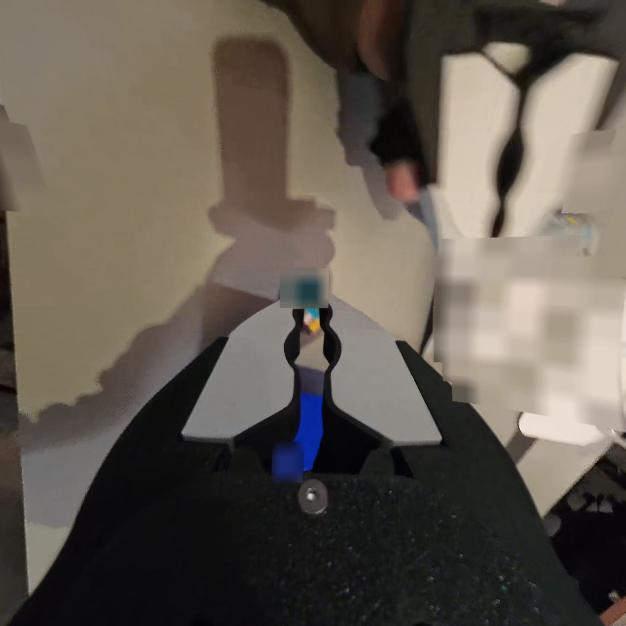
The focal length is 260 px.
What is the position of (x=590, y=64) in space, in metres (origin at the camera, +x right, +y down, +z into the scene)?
(0.102, -0.091, 0.096)

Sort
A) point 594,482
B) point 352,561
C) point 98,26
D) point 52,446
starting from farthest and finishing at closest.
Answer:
point 594,482 > point 52,446 > point 98,26 > point 352,561

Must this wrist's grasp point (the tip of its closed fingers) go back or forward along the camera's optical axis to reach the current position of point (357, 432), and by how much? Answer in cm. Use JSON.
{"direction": "back", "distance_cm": 7.7}

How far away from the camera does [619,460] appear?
5.556 ft

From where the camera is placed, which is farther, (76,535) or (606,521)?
(606,521)

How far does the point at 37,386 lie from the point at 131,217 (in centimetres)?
18.2

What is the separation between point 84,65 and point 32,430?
12.25 inches

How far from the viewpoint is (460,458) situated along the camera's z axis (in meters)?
0.061

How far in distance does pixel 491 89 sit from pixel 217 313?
0.731 feet

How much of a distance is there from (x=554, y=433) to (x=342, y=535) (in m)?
0.483

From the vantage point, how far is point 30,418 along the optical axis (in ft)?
0.817

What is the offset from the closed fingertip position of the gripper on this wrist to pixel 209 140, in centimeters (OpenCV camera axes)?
(-7.3, -11.5, 4.3)

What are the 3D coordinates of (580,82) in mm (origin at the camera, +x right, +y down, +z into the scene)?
(100, -86, 98)

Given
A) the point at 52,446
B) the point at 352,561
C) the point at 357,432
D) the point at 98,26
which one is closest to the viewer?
the point at 352,561

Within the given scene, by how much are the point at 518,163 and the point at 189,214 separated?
8.06 inches

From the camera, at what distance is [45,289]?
20.8cm

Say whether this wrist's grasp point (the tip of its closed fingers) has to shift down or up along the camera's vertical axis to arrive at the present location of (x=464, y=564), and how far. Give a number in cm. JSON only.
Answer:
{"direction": "down", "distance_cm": 4.9}

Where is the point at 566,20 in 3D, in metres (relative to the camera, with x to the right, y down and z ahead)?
(0.088, -0.102, 0.092)

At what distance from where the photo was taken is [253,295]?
236 millimetres

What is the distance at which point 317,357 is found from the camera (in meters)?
0.270

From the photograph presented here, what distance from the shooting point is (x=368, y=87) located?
7.46 inches

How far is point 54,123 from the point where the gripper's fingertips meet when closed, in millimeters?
206

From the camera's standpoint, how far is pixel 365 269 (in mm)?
242

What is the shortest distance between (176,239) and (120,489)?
0.194 metres

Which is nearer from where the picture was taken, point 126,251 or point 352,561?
point 352,561

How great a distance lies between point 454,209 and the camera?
11.1cm

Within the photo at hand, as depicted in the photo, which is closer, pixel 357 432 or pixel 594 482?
pixel 357 432
